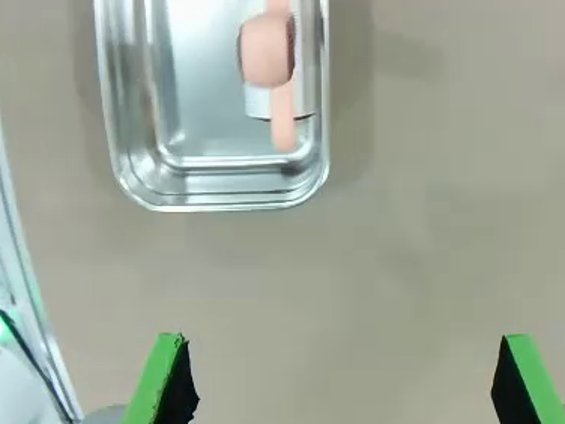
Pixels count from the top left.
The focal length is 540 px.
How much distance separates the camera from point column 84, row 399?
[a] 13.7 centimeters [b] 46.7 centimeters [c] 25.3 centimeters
b
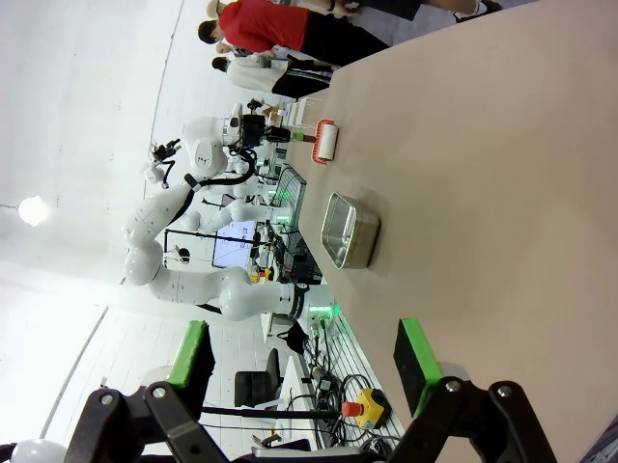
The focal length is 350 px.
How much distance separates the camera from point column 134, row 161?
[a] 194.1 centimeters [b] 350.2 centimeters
b
